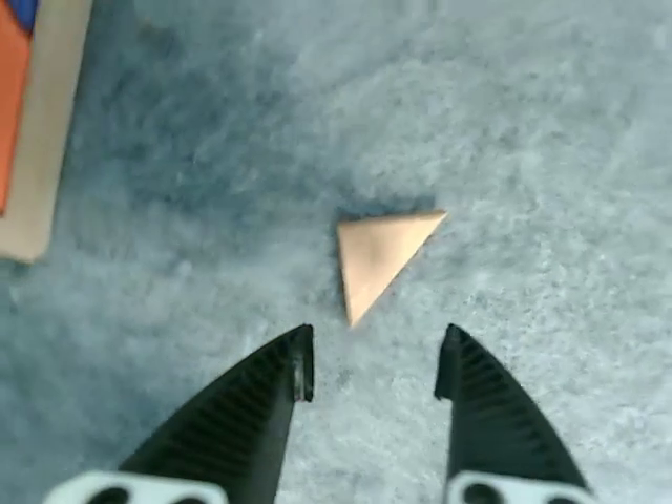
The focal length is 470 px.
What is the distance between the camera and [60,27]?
134 millimetres

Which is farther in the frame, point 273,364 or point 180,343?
point 180,343

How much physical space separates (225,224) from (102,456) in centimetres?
9.4

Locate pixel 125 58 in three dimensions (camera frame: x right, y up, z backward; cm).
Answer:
(-6.5, 5.7, -13.8)

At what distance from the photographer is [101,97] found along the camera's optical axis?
0.14m

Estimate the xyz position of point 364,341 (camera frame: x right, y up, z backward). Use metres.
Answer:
(0.006, -0.031, -0.162)

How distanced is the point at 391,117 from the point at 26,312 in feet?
0.43

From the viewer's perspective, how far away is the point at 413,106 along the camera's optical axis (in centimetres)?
14.5

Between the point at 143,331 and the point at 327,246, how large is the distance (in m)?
0.07

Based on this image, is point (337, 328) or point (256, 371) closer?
point (256, 371)

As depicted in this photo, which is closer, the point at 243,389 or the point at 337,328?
the point at 243,389

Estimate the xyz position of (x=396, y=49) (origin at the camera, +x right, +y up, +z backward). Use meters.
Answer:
(0.014, 0.060, -0.141)

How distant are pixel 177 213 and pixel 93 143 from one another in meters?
0.03

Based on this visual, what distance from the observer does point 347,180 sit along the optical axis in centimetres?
14.9

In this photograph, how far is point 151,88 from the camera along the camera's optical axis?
0.461 feet

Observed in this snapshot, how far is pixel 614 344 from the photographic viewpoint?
0.548 feet

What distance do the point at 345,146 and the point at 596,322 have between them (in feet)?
0.35

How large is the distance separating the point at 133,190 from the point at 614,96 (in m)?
0.15

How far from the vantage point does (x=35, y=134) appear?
14.0 cm

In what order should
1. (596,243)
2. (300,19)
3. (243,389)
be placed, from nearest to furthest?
(243,389)
(300,19)
(596,243)

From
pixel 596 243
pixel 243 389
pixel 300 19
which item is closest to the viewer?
pixel 243 389

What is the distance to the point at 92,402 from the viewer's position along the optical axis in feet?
0.53

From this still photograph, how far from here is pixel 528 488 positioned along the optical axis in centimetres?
7.5
